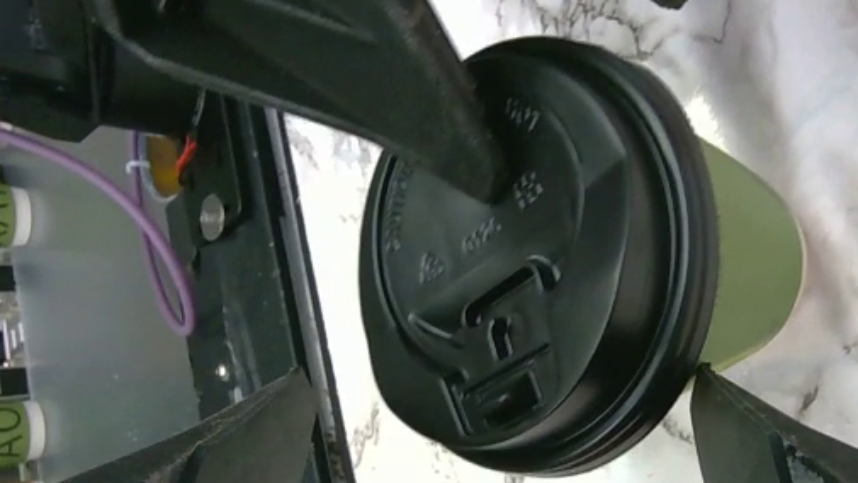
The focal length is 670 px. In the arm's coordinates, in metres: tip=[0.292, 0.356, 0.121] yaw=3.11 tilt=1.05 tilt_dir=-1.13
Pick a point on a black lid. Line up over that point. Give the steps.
Black lid: pixel (536, 320)
Going straight down, the gripper lands at: (500, 391)
Gap right in the image ≈ 0.023 m
Gap up in the image ≈ 0.016 m
Image right, in the arm's axes = (cos(yaw), sin(yaw)) = (cos(3.11), sin(3.11)) = (-1.000, 0.032)
Image up, in the arm's axes = (-sin(yaw), cos(yaw)) = (-0.032, -1.000)
Move = gap right * image right + gap up * image up = 0.023 * (-1.000, 0.032) + 0.016 * (-0.032, -1.000) = (-0.024, -0.015) m
Target = tip + move = (0.292, 0.356) + (-0.024, -0.015) = (0.268, 0.341) m
Distance to move = sqrt((-0.024)^2 + (-0.015)^2) = 0.028 m
Lined up already (within 0.02 m)? 0.028 >= 0.02, so no
